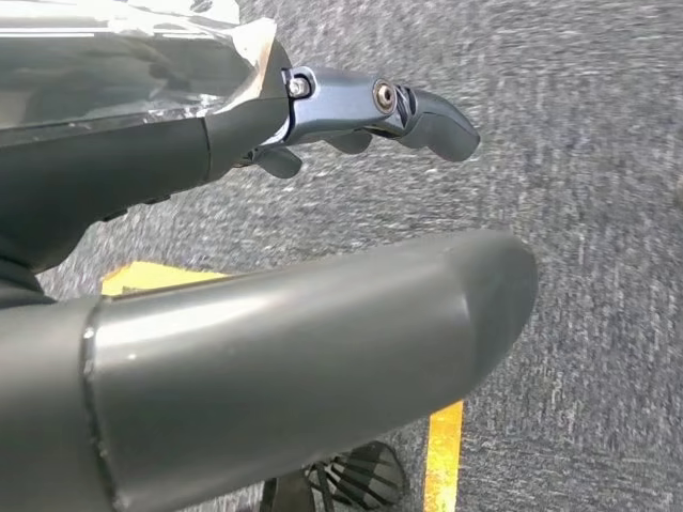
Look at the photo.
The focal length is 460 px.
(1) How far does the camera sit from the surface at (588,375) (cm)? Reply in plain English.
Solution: 50.2 cm.
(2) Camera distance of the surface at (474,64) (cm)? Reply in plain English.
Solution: Estimated at 56.9 cm.
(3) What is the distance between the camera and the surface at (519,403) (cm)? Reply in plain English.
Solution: About 51.8 cm from the camera.
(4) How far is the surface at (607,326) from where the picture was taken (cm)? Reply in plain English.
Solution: Looks like 50.1 cm.
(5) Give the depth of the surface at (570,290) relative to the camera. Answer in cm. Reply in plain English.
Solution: 51.6 cm, roughly.
